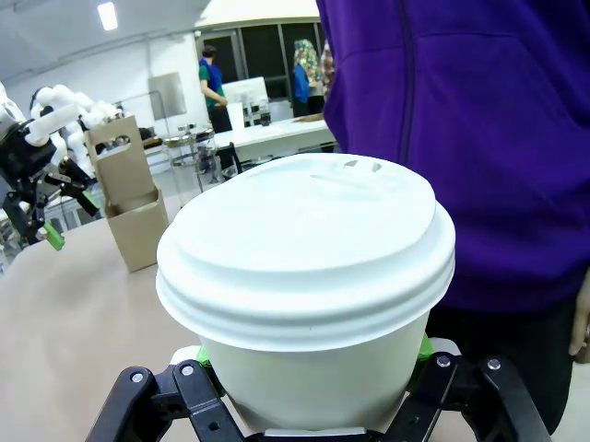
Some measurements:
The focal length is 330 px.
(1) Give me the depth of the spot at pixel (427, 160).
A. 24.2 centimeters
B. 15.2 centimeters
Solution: A
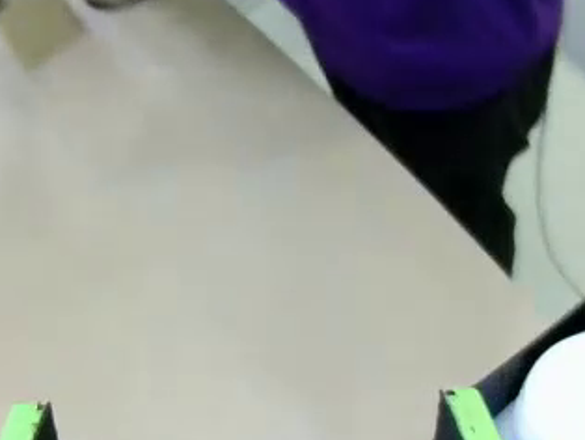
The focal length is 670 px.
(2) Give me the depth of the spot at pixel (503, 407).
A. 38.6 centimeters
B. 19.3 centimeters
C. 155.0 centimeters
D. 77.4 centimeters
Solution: A
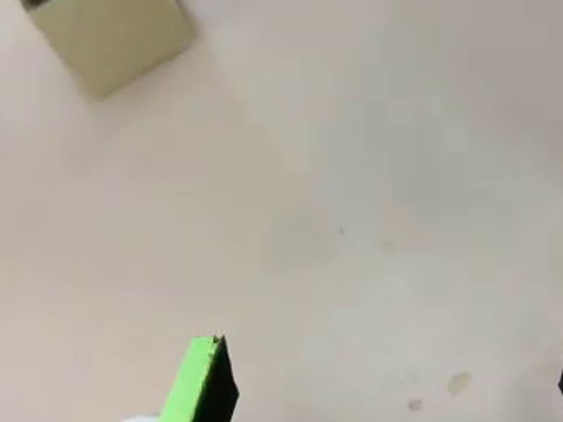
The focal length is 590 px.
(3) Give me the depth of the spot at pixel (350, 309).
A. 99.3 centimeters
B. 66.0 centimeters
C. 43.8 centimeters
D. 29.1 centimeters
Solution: D
